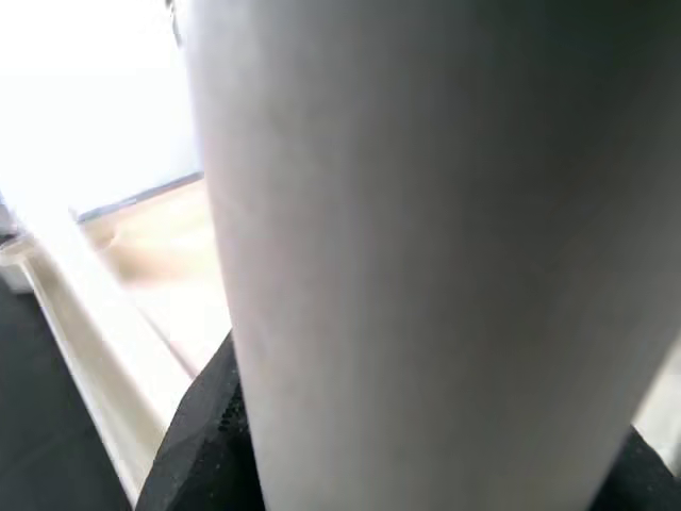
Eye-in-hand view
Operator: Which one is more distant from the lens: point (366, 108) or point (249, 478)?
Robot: Point (249, 478)
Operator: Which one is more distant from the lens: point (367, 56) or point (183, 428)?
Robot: Point (183, 428)
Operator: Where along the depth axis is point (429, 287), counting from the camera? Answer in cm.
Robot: 4.7 cm
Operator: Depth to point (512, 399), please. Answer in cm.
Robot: 5.2 cm
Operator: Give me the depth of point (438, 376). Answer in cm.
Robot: 5.0 cm
